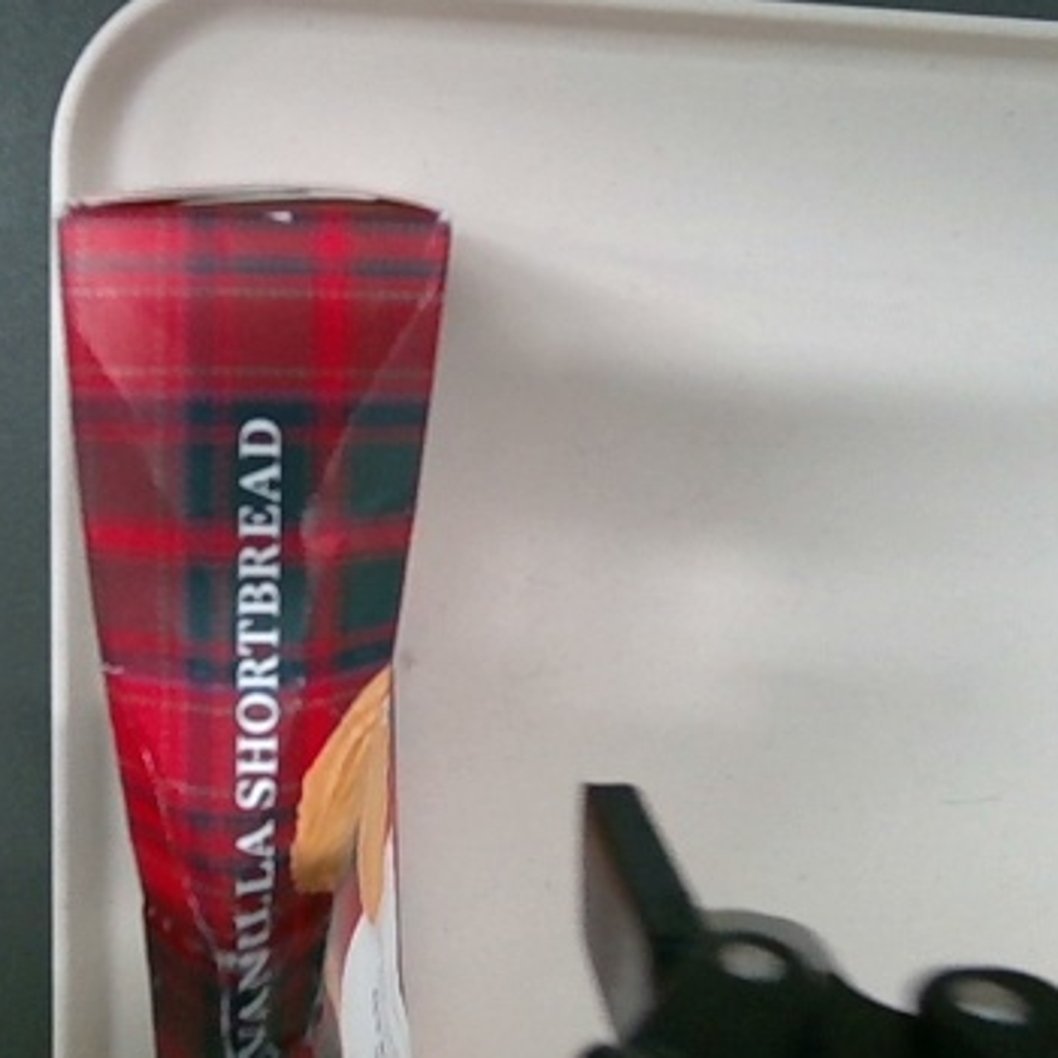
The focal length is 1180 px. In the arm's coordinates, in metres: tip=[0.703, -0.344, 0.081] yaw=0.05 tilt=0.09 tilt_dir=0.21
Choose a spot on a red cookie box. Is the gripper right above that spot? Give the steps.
Red cookie box: at (243, 545)
Going straight down, the gripper lands at: (272, 811)
Error right in the image ~ -0.003 m
Error up in the image ~ 0.048 m
Image right, in the arm's axes = (cos(yaw), sin(yaw)) = (cos(0.05), sin(0.05)) = (0.999, 0.050)
Image up, in the arm's axes = (-sin(yaw), cos(yaw)) = (-0.050, 0.999)
Move = error right * image right + error up * image up = -0.003 * (0.999, 0.050) + 0.048 * (-0.050, 0.999) = (-0.005, 0.048) m
Goal = tip + move = (0.703, -0.344) + (-0.005, 0.048) = (0.698, -0.296) m
Distance to move = sqrt((-0.005)**2 + 0.048**2) = 0.048 m
Lined up (within 0.02 m)? 0.048 >= 0.02, so no
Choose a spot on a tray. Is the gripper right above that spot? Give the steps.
Tray: at (835, 451)
Going straight down, the gripper lands at: (272, 811)
Error right in the image ~ 0.115 m
Error up in the image ~ 0.037 m
Image right, in the arm's axes = (cos(yaw), sin(yaw)) = (cos(0.05), sin(0.05)) = (0.999, 0.050)
Image up, in the arm's axes = (-sin(yaw), cos(yaw)) = (-0.050, 0.999)
Move = error right * image right + error up * image up = 0.115 * (0.999, 0.050) + 0.037 * (-0.050, 0.999) = (0.113, 0.043) m
Goal = tip + move = (0.703, -0.344) + (0.113, 0.043) = (0.816, -0.301) m
Distance to move = sqrt(0.113**2 + 0.043**2) = 0.121 m
Lined up (within 0.02 m)? 0.121 >= 0.02, so no
